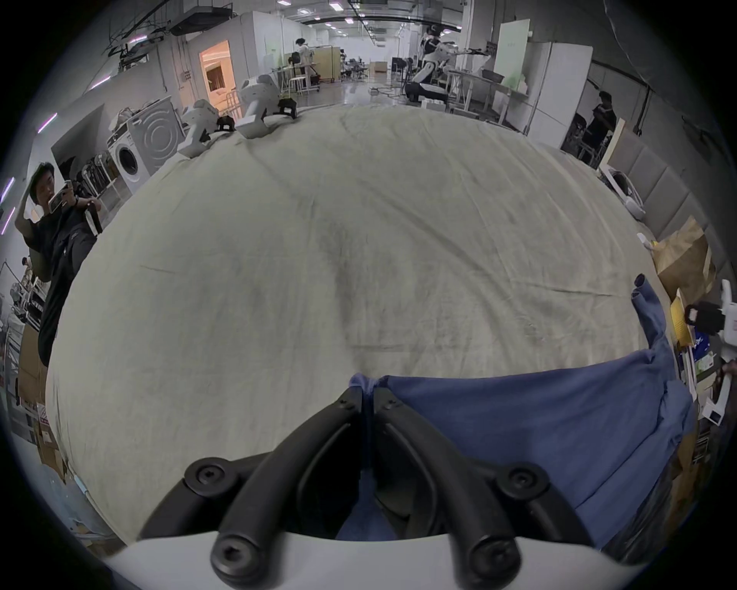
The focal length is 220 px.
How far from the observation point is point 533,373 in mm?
138

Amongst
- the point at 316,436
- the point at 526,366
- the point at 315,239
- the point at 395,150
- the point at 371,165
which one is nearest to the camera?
the point at 316,436

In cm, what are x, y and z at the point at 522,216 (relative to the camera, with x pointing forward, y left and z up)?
(24.6, -21.8, 11.4)

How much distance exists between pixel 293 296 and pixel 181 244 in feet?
0.65

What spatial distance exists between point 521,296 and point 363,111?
0.66 meters

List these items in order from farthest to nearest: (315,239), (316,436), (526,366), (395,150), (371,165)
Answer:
(395,150) → (371,165) → (315,239) → (526,366) → (316,436)

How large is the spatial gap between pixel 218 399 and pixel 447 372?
0.567 ft

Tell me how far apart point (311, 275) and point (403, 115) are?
0.60 m

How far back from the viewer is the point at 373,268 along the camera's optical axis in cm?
18.9

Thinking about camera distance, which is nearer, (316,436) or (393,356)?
(316,436)

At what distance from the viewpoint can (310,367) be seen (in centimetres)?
14.6

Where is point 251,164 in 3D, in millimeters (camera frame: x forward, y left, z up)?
(314, 213, 241)

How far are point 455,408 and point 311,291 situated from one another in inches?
5.60

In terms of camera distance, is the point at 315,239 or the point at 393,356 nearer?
the point at 393,356

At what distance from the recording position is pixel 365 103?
1.892 feet

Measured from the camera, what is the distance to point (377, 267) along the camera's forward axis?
0.19 metres

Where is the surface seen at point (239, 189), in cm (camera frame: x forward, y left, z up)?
(26.8, 19.4, 16.2)

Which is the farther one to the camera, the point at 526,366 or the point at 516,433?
the point at 526,366

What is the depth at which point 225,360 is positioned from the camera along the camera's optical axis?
0.475ft

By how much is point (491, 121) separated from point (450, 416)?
13.618ft

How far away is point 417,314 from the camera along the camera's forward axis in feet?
0.55

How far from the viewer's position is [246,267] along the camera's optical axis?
19.0 centimetres

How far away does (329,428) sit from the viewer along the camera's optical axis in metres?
0.07
